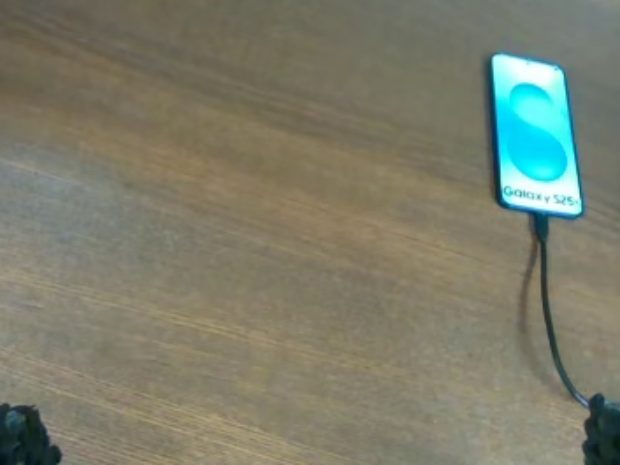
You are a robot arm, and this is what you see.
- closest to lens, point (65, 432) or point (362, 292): Point (65, 432).
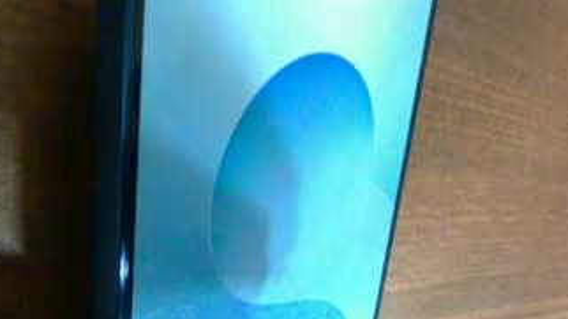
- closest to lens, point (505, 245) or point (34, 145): Point (34, 145).
